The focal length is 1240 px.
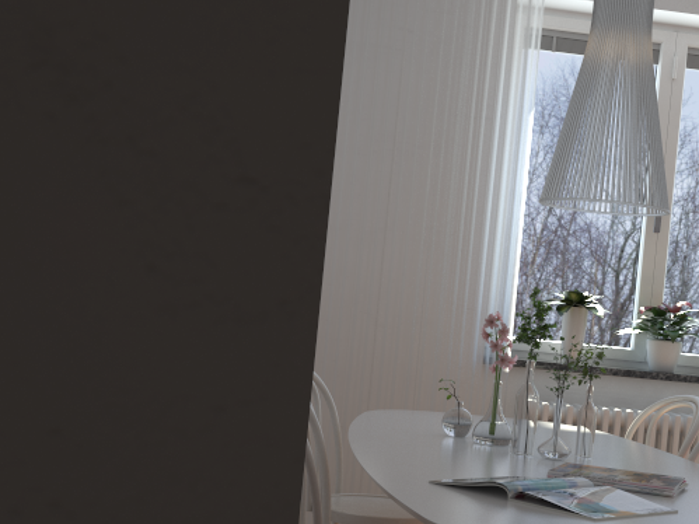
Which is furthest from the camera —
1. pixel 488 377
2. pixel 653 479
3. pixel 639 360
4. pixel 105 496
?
pixel 639 360

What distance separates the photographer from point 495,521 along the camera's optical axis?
6.64 ft

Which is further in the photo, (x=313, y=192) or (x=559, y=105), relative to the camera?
(x=559, y=105)

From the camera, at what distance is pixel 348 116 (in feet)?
16.4

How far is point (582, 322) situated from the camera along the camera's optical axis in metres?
5.09

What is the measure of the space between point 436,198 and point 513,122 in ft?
1.44

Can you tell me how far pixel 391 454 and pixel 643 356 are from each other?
2772 millimetres

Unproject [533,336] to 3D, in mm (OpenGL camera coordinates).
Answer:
(449, -183, -3012)

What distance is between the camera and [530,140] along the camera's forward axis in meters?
5.01

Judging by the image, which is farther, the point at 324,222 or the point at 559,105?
the point at 559,105

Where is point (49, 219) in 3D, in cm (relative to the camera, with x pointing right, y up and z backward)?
(-8, 1, -33)

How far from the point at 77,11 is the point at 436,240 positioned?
4674mm

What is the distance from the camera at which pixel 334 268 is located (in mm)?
4977

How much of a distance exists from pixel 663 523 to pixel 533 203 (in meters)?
3.29

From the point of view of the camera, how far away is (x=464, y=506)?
2.16m

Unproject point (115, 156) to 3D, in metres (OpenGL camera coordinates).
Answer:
(-0.06, 0.03, -0.33)

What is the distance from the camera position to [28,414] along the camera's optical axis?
329 millimetres

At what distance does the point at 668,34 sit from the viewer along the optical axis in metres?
5.36

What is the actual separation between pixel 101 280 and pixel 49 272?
0.04 ft

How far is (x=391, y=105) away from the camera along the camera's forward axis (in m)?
4.99

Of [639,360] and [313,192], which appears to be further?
[639,360]

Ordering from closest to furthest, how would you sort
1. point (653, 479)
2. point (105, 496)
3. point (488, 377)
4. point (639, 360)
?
point (105, 496), point (653, 479), point (488, 377), point (639, 360)

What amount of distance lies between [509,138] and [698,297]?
116 cm
